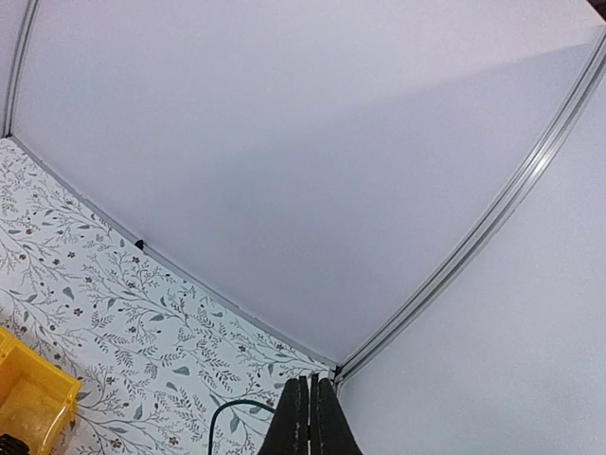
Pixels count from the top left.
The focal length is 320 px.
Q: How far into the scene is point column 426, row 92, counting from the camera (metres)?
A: 0.470 metres
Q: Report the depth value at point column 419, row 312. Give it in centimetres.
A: 59.5 centimetres
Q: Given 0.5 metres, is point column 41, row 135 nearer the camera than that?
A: No
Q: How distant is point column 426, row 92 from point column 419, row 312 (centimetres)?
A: 40.8 centimetres
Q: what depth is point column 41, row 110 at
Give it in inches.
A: 24.8 inches
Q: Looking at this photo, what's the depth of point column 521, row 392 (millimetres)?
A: 268 millimetres
